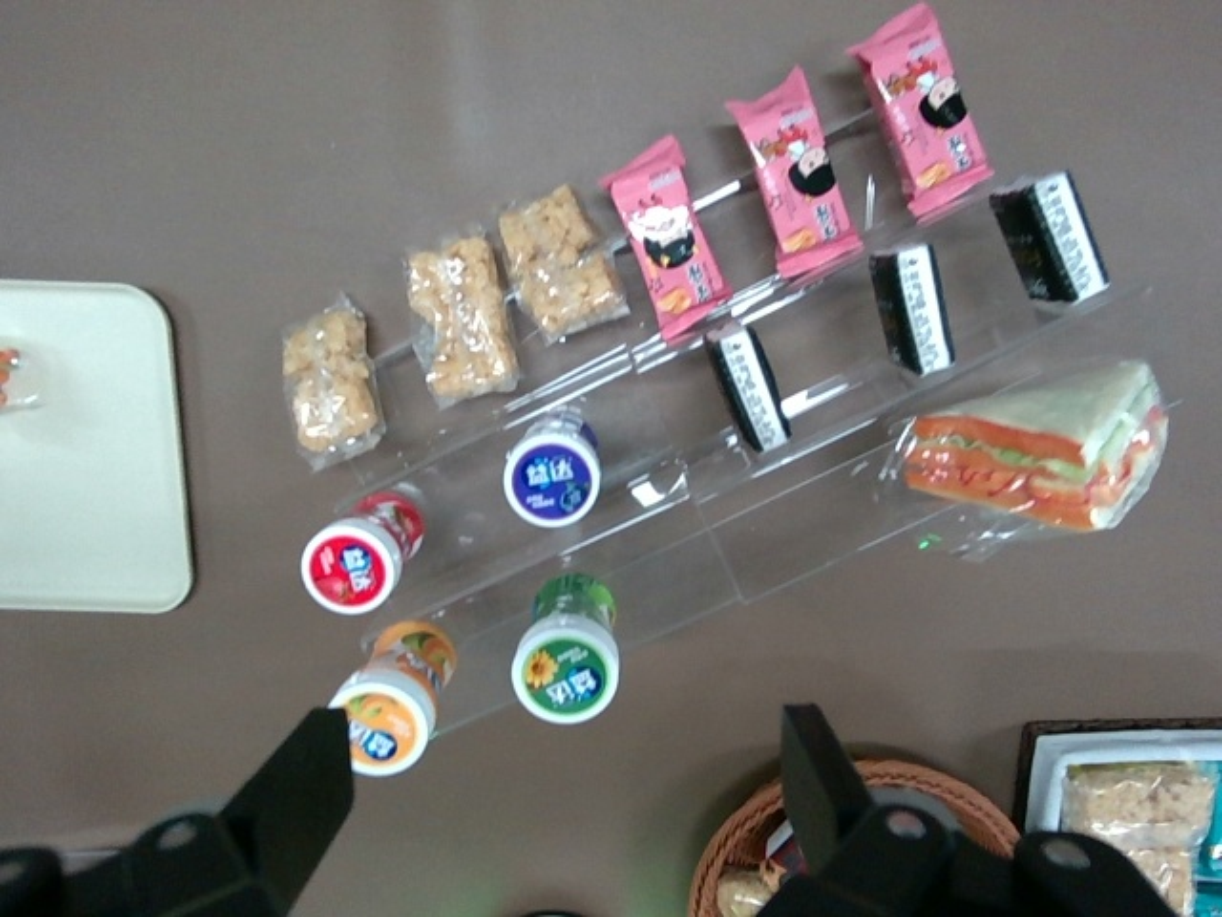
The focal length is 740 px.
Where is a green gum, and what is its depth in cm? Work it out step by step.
Location: (566, 660)
Edge pixels: (516, 649), (617, 649)
Apparent size = 617 - 516 = 101 px
Physical size ≈ 5.2 cm
Distance from the camera = focal length × physical size / apparent size = 740 × 5.2 / 101 = 38.1 cm
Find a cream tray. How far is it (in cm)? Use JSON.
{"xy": [86, 459], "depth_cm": 58.6}
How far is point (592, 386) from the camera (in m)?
0.573
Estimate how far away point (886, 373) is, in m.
0.573
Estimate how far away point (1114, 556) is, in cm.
60.5
